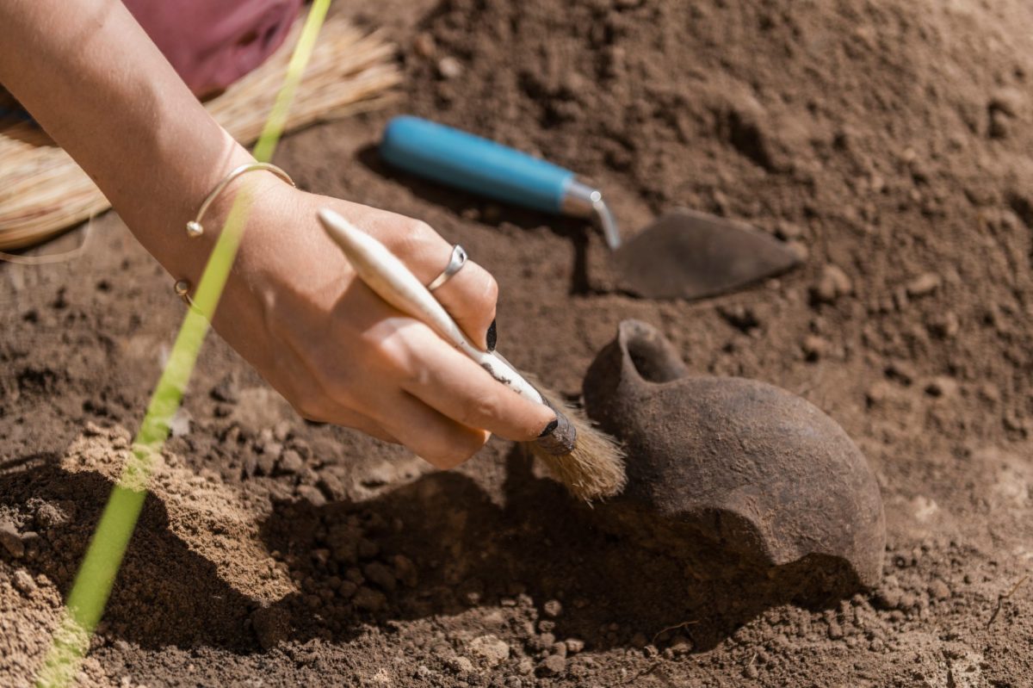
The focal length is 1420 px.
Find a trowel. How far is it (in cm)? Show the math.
Pixel: (559, 190)
Edge pixels: (386, 134), (776, 274)
Size in pixels = √((776 - 386)² + (274 - 134)²) = 414 px
True size ≈ 23.6 cm
Distance from the camera = focal length · true size / size in pixels = 1420 · 23.6 / 414 = 80.9 cm
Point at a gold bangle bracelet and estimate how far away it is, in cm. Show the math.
Pixel: (207, 201)
Edge pixels: (172, 288), (256, 162)
Size in pixels = √((256 - 172)² + (288 - 162)²) = 151 px
True size ≈ 5.9 cm
Distance from the camera = focal length · true size / size in pixels = 1420 · 5.9 / 151 = 55.5 cm
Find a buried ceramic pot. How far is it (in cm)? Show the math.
Pixel: (735, 459)
Edge pixels: (589, 370), (882, 548)
Size in pixels = √((882 - 589)² + (548 - 370)²) = 343 px
True size ≈ 14.6 cm
Distance from the camera = focal length · true size / size in pixels = 1420 · 14.6 / 343 = 60.4 cm
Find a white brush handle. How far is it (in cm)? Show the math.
Pixel: (414, 296)
Edge pixels: (319, 213), (544, 402)
Size in pixels = √((544 - 319)² + (402 - 213)²) = 294 px
True size ≈ 10.7 cm
Distance from the camera = focal length · true size / size in pixels = 1420 · 10.7 / 294 = 51.7 cm
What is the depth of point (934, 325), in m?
0.772
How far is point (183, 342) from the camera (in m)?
0.740
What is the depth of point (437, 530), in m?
0.678
